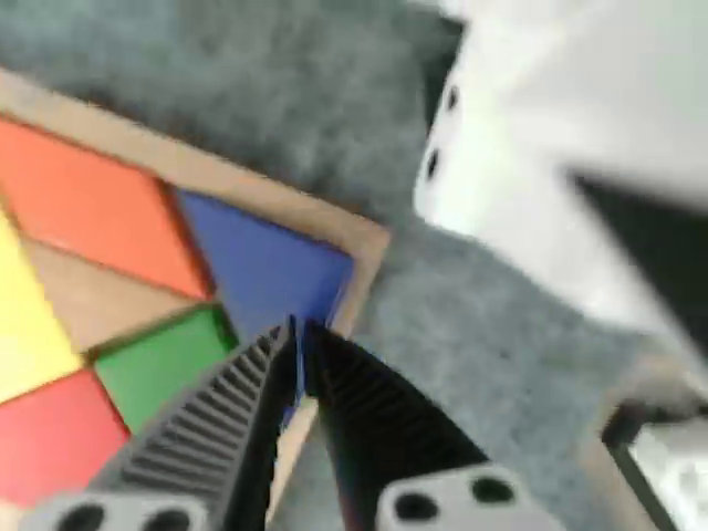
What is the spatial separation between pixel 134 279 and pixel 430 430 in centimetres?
8.0

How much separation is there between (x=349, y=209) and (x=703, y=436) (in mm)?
110

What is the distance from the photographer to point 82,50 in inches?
4.76

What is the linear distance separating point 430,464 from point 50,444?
0.11m

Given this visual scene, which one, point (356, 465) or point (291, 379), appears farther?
point (291, 379)

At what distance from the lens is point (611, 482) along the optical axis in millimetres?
148

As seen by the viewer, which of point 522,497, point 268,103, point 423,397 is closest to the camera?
point 522,497

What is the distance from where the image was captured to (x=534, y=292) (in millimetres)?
134

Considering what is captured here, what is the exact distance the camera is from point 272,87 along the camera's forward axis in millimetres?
123

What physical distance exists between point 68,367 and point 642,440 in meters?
0.15

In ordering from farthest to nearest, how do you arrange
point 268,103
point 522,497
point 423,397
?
point 268,103
point 423,397
point 522,497

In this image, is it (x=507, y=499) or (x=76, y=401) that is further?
(x=76, y=401)

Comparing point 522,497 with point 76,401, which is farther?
point 76,401

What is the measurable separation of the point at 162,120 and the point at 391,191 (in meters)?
0.06

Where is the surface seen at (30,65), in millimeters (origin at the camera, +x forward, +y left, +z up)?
(121, 75, 47)

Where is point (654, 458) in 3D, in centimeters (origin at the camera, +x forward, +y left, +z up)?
(13.5, -8.4, -5.3)

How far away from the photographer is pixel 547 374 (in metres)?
0.14

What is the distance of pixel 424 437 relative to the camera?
8.6cm

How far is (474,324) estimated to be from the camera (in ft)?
0.45

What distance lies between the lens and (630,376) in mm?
139

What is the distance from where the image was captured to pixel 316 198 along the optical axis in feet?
0.40

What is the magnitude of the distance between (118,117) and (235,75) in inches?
1.14

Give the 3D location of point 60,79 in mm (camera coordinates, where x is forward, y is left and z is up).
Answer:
(122, 68, 44)
